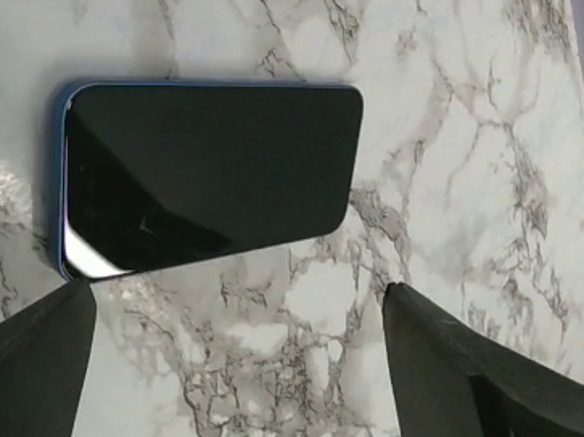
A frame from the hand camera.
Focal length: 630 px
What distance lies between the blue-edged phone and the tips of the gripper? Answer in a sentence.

I estimate 3.7 in.

